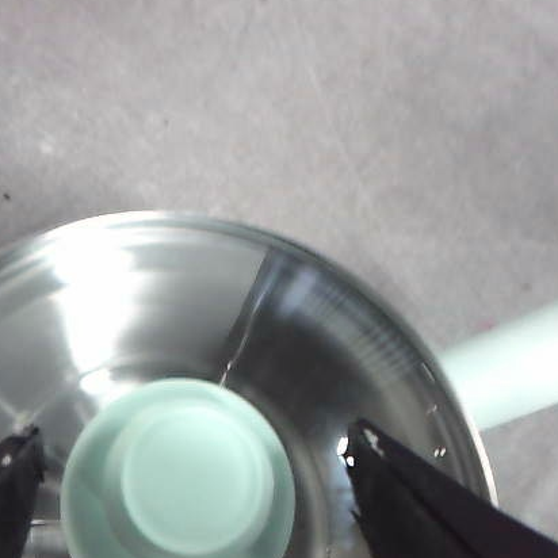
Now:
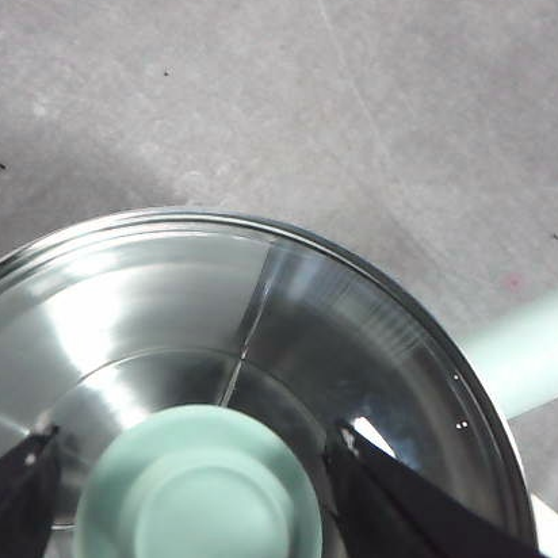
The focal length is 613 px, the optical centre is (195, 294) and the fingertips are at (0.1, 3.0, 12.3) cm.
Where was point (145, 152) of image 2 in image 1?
[143, 190]
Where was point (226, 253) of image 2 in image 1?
[223, 260]
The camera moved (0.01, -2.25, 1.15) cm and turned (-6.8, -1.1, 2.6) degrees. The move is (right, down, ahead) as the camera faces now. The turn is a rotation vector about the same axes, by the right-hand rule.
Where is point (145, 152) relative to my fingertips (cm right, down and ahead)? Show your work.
Same point in image 1: (143, 190)
Lens distortion: small
Without the rotation = (143, 190) rotated by (6.8, 1.1, -2.6) degrees = (147, 116)
Parallax in y = 116 - 152 = -36 px
Pixels from centre = 116 - 294 = -178 px
Depth = (focal length × move down - pixels from centre × move ahead) / parallax = (613 × (-2.25) - (-178) × 1.15) / (-36) = (-1379.25 - (-204.7)) / (-36) = -1174.55 / (-36) = 32.6 cm
Right of the camera = (x - centre x) × depth / focal length = (145 - 195) × 32.6 / 613 = -2.7 cm
Down from the camera = (y - centre y) × depth / focal length = (152 - 294) × 32.6 / 613 = -7.6 cm
From the fingertips = (right, down, depth) - fingertips = (-2.7, -7.6, 32.6) - (0.1, 3.0, 12.3) = (-2.8, -10.6, 20.3) cm
Between the fingers? no
